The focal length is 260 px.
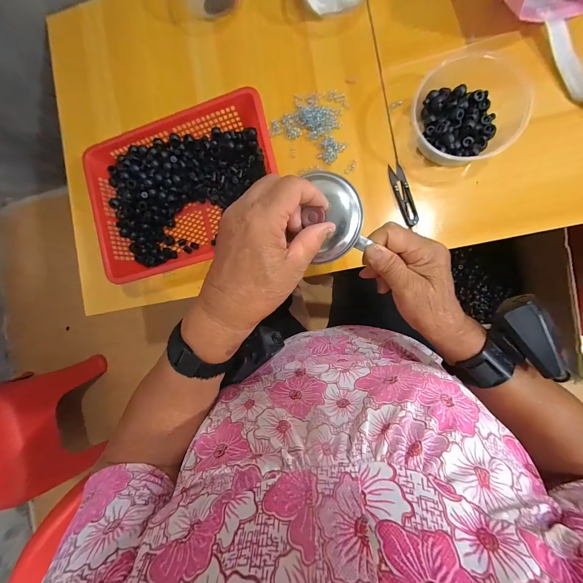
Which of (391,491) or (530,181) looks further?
(530,181)

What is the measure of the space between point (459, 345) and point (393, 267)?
96mm

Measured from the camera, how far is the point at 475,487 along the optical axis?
6.87 inches

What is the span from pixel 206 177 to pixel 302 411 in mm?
394

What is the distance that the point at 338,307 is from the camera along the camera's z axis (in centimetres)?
52.1

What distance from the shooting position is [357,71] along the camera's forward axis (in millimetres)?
424

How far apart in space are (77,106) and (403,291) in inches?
25.38

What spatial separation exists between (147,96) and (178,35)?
12.0cm

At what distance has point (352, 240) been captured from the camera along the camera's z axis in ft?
0.801

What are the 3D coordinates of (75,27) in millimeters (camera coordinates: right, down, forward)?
(-405, -496, 497)

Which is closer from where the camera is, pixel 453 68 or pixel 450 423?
pixel 450 423

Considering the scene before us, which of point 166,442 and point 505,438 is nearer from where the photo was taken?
point 505,438

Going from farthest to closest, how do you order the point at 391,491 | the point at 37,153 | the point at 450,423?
the point at 37,153, the point at 450,423, the point at 391,491

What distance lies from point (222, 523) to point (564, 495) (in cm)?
26.6

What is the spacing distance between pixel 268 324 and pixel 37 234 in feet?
3.961

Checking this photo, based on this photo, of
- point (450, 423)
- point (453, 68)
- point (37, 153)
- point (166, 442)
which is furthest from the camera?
point (37, 153)

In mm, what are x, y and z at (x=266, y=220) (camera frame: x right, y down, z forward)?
(-17, -49, 185)

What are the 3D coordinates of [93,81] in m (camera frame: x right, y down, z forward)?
(-0.365, -0.387, 0.488)

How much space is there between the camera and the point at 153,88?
1.598ft

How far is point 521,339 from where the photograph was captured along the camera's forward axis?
229 millimetres

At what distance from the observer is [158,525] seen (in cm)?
17.8

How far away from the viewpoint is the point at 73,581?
0.546 ft

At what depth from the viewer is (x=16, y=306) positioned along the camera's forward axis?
115.6cm
